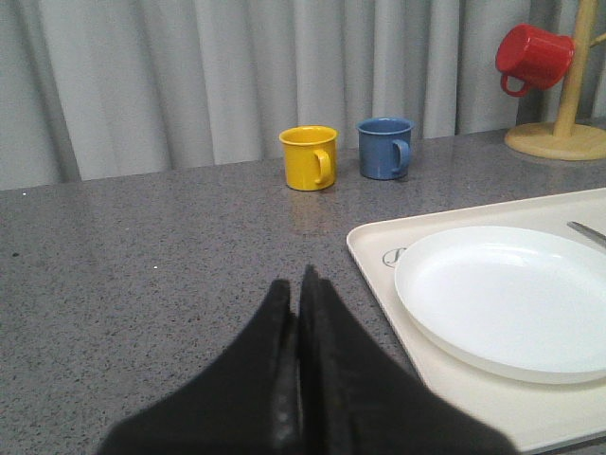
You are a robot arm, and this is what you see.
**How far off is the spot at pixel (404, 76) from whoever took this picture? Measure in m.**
0.736

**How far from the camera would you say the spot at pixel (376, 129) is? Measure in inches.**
26.0

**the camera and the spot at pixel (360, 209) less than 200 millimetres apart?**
No

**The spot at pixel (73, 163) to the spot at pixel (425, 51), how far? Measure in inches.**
22.6

